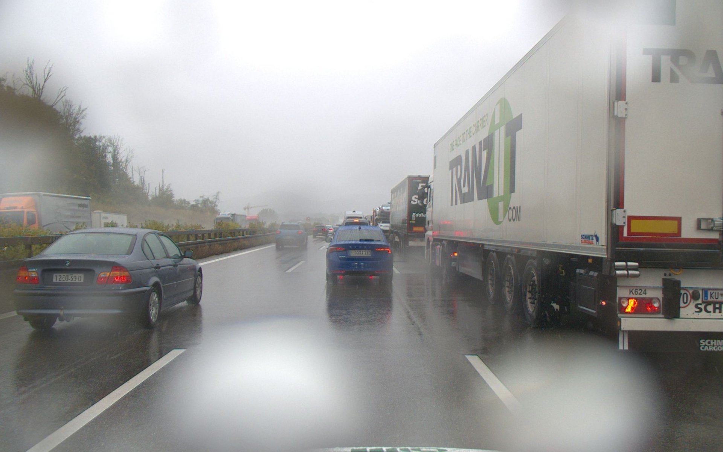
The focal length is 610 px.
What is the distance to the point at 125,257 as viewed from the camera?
25.4ft

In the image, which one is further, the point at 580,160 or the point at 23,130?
the point at 23,130

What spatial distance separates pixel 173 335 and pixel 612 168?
5679mm

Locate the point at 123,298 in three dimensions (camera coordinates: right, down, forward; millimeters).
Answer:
(-3079, 919, 7682)

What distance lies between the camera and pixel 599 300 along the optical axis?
19.9ft

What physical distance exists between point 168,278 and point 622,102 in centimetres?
567

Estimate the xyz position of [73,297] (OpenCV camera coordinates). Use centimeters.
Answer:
(-365, 89, 756)

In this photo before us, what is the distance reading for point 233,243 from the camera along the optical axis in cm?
3523

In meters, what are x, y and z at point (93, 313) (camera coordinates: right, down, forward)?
(-3.41, 1.08, 7.56)

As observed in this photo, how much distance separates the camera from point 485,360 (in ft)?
22.2

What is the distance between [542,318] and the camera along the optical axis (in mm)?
6174

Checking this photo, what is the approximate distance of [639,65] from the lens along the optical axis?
19.8 feet

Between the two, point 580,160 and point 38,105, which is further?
point 38,105

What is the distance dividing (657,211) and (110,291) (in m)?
6.41

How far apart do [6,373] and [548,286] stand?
6355 mm

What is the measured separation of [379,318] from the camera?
14.8 metres

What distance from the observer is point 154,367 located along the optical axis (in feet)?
21.1

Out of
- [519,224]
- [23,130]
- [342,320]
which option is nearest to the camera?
[519,224]

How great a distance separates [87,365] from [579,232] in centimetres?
597

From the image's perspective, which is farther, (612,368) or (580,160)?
(580,160)

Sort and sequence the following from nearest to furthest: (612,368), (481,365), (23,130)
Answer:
(612,368), (481,365), (23,130)

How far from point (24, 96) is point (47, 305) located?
17.1 ft

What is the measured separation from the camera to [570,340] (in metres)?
6.14
